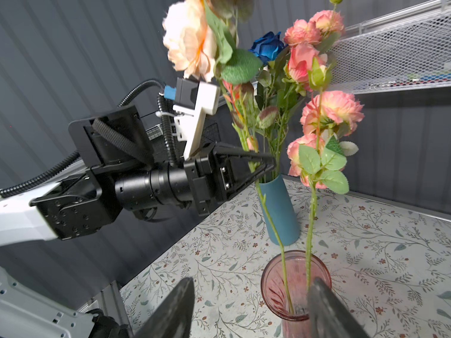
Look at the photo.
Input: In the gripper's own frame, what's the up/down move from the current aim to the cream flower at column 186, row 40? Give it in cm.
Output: up by 10.9 cm
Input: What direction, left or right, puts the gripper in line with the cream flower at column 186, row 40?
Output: left
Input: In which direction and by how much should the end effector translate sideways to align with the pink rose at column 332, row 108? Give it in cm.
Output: right by 10.2 cm
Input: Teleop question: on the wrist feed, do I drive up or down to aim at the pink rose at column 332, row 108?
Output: up
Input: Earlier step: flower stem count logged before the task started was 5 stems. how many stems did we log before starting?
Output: We logged 5 stems before the task started.
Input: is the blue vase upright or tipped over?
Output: upright
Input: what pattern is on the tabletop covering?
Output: leafy, floral print
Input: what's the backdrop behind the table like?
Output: It's a dark grey panelled wall or partition with vertical lines.
